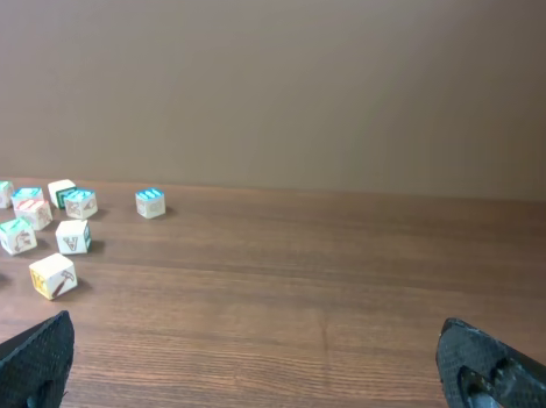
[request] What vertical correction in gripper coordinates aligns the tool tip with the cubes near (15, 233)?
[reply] 5.8 inches down
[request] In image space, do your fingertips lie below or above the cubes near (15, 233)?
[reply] below
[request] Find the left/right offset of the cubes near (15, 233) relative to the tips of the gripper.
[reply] 11.0 inches to the left
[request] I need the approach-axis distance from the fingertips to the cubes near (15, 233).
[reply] 11.9 inches
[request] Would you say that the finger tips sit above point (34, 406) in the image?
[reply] yes
